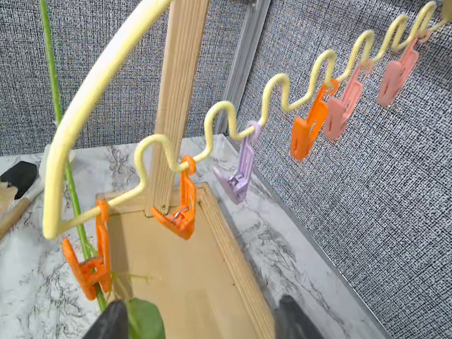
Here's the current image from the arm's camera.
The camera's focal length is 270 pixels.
If the wooden post at (189, 5) and the orange clip at (91, 271) were towed in a line straight toward the camera, would the wooden post at (189, 5) be in front?
(A) yes (B) no
B
In standard pixel coordinates, does the wooden post at (189, 5) have a larger x-coordinate than the orange clip at (91, 271)?
(A) yes (B) no
A
Were the two exactly the same model, which would appear bigger in this gripper's view, the wooden post at (189, 5) or the orange clip at (91, 271)?
(A) the wooden post (B) the orange clip
B
If crop_x is updated from the orange clip at (91, 271)'s center x to the wooden post at (189, 5)'s center x, does the crop move toward the left or right?
(A) right (B) left
A
